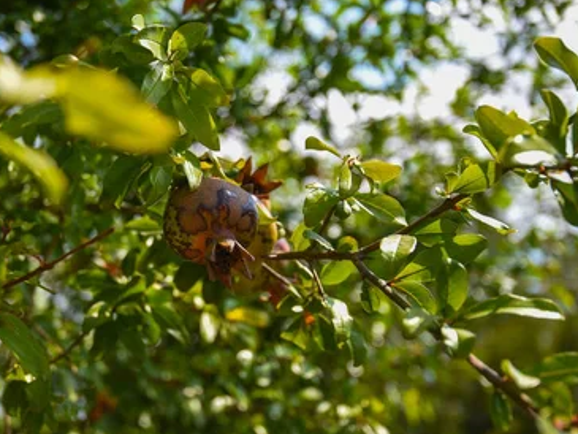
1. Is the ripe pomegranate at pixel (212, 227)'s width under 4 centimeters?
no
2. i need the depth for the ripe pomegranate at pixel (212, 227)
about 67.6 centimeters
